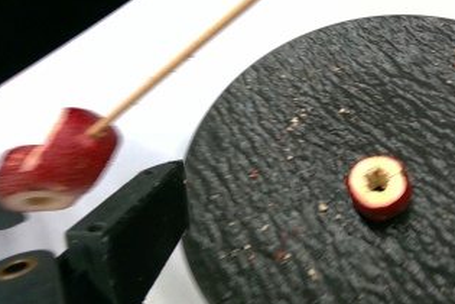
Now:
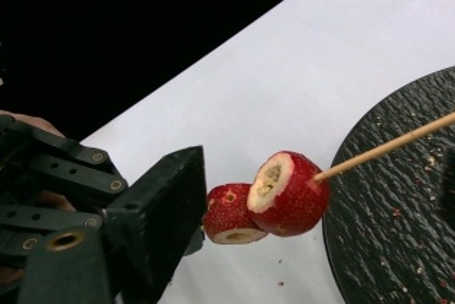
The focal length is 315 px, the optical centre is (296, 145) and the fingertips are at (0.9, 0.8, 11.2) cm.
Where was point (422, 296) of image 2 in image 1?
[261, 251]
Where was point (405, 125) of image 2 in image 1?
[274, 87]
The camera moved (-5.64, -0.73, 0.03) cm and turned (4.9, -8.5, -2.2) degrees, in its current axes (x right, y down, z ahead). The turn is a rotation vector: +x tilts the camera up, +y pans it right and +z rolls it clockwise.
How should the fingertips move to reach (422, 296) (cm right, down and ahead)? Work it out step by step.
Match in image 1: (261, 251)
Lens distortion: small
With the camera's turn undone = (261, 251) rotated by (-4.9, 8.5, 2.2) degrees = (303, 281)
Parallax in x = 303 - 422 = -119 px
Pixels from centre = 303 - 296 = 7 px
Depth = (focal length * move right - pixels from centre * move ahead) / parallax = (315 * (-5.64) - 7 * 0.03) / (-119) = (-1776.6 - 0.21) / (-119) = -1776.81 / (-119) = 14.9 cm
Right of the camera = (x - centre x) * depth / focal length = (422 - 296) * 14.9 / 315 = 6.0 cm
Down from the camera = (y - centre y) * depth / focal length = (296 - 145) * 14.9 / 315 = 7.1 cm
Offset = (right, down, depth) - fingertips = (6.0, 7.1, 14.9) - (0.9, 0.8, 11.2) = (5.1, 6.3, 3.7) cm
If I closed now, would that point be between the fingertips? no
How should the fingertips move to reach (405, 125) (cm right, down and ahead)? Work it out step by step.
Match in image 1: (274, 87)
Lens distortion: small
With the camera's turn undone = (274, 87) rotated by (-4.9, 8.5, 2.2) degrees = (323, 115)
Parallax in x = 323 - 405 = -82 px
Pixels from centre = 323 - 296 = 27 px
Depth = (focal length * move right - pixels from centre * move ahead) / parallax = (315 * (-5.64) - 27 * 0.03) / (-82) = (-1776.6 - 0.81) / (-82) = -1777.41 / (-82) = 21.7 cm
Right of the camera = (x - centre x) * depth / focal length = (405 - 296) * 21.7 / 315 = 7.5 cm
Down from the camera = (y - centre y) * depth / focal length = (125 - 145) * 21.7 / 315 = -1.4 cm
Offset = (right, down, depth) - fingertips = (7.5, -1.4, 21.7) - (0.9, 0.8, 11.2) = (6.6, -2.2, 10.5) cm
If I closed now, would that point be between the fingertips? no
